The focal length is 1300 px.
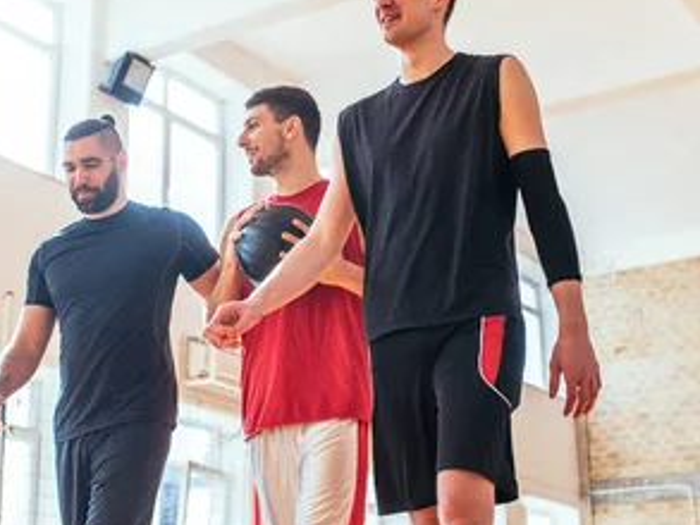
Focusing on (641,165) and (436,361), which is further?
(641,165)

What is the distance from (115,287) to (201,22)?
5.20 metres

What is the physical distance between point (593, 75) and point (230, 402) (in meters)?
3.71

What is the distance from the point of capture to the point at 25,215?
7.98m

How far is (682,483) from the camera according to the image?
14139 millimetres

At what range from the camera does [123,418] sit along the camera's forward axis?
11.7 feet

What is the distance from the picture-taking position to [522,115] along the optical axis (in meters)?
2.58

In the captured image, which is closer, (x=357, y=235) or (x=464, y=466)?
(x=464, y=466)

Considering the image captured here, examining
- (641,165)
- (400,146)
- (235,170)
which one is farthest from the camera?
(641,165)

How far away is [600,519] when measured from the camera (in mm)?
14621

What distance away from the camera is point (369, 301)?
104 inches

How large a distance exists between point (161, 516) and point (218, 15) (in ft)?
11.2

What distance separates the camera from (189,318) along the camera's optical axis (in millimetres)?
9343

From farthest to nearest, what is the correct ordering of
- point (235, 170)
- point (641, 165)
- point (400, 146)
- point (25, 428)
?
1. point (641, 165)
2. point (235, 170)
3. point (25, 428)
4. point (400, 146)

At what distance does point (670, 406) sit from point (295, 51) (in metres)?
6.45

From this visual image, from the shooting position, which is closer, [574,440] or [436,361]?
[436,361]

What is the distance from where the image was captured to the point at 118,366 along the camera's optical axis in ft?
11.9

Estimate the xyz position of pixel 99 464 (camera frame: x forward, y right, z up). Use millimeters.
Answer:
(3528, -683, -550)

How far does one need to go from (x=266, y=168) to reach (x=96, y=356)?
2.36ft

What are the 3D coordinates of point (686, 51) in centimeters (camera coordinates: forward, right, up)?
(977, 249, 157)

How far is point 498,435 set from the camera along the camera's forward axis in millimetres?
2374

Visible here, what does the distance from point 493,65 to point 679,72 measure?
7.46 meters

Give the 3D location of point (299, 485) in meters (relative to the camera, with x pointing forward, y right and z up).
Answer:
(3.18, -0.12, -0.54)
